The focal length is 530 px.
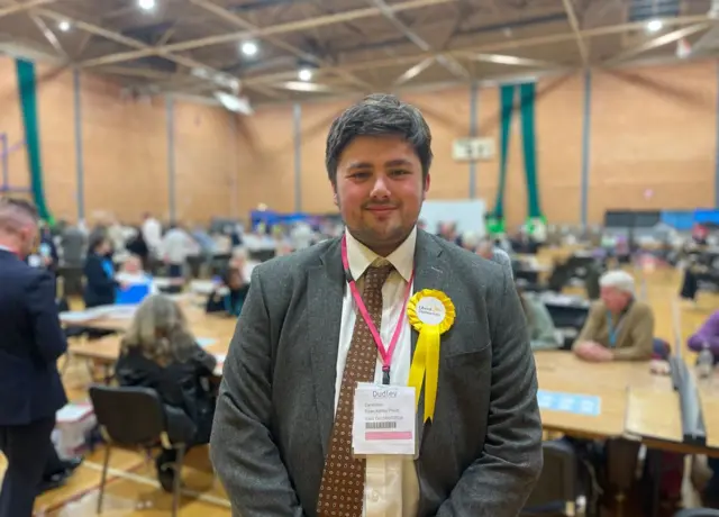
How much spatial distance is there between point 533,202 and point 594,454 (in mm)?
11710

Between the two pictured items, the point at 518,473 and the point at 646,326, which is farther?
the point at 646,326

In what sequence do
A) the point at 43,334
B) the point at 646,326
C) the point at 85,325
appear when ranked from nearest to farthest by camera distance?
the point at 43,334, the point at 646,326, the point at 85,325

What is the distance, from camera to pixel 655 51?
1228cm

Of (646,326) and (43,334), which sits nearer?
(43,334)

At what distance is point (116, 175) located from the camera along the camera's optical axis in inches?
523

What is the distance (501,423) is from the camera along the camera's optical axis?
1054 mm

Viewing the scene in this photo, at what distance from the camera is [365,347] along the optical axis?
106 cm

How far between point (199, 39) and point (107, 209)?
16.4 ft

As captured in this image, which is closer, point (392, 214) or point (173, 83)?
point (392, 214)

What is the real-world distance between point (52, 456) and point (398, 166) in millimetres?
3097

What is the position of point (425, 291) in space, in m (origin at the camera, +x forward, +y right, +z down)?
(1.08, 0.13, 0.07)

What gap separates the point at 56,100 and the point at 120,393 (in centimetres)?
1165

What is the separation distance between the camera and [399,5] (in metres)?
8.65

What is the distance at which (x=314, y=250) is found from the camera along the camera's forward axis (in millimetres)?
1166

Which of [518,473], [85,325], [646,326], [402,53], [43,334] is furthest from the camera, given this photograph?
[402,53]

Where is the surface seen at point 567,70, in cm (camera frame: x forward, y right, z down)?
(1313, 515, -465)

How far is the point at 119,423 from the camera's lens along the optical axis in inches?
106

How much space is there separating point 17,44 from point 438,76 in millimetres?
9756

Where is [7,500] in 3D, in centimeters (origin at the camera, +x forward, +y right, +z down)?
(223, -148, 102)

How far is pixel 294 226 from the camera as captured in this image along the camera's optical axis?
13633 mm

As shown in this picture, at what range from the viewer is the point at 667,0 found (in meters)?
9.72

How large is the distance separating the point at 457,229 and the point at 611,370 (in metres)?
9.71
